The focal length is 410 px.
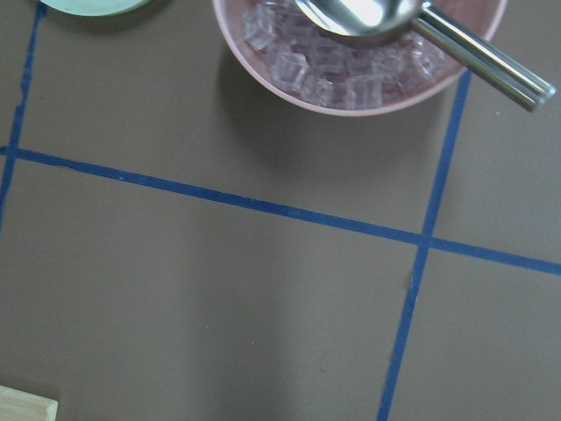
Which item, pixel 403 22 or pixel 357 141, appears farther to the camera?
pixel 357 141

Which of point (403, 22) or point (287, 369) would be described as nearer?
point (403, 22)

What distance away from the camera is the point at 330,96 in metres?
0.319

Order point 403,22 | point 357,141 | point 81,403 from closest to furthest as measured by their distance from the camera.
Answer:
1. point 403,22
2. point 357,141
3. point 81,403

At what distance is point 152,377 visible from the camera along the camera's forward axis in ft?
1.284

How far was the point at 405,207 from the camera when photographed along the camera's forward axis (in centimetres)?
37.0

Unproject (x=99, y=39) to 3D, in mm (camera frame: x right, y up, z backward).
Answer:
(-173, 161, -384)

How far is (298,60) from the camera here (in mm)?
323

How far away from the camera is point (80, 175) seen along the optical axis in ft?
1.278

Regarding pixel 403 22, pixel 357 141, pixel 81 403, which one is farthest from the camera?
pixel 81 403

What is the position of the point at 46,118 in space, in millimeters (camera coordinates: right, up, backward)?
(-226, 87, -390)

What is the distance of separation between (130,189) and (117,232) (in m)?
0.043

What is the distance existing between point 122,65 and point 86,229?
0.526ft

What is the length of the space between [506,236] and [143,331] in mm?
350

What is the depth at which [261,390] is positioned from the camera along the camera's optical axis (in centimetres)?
38.5

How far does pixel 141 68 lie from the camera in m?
0.382

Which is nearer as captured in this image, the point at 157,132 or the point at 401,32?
the point at 401,32

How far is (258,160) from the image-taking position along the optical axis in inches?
14.87

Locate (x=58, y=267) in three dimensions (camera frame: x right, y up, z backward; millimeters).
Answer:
(-217, -57, -394)

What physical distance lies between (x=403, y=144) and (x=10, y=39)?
388 mm

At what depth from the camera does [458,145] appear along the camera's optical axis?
1.199ft

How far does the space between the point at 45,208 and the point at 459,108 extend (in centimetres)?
40.1

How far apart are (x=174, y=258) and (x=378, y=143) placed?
218 mm
